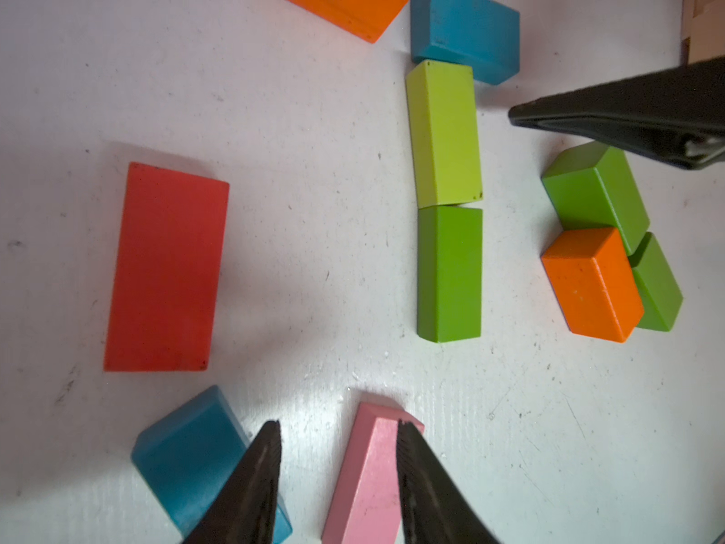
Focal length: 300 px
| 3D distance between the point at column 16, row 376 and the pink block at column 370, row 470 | 128 mm |
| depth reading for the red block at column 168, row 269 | 92 mm |
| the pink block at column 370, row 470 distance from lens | 131 mm |
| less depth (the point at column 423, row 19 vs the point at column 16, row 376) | the point at column 16, row 376 |
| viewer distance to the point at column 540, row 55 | 196 mm |
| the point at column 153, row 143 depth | 100 mm |
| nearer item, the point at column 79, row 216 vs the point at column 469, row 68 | the point at column 79, row 216 |
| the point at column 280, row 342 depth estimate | 124 mm |
